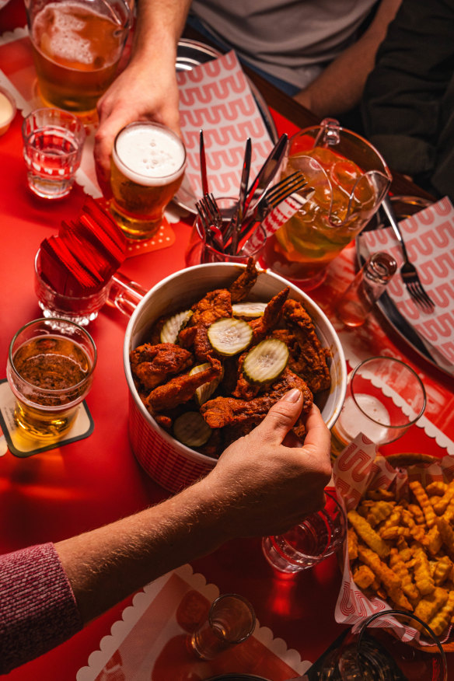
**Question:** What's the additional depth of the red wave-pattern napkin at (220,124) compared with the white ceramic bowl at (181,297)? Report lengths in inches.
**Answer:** 12 in

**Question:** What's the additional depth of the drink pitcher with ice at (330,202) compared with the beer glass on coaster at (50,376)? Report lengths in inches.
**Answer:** 5 in

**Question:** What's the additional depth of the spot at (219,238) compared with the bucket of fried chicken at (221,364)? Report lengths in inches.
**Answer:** 6 in

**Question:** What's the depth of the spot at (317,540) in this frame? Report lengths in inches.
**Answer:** 35 in

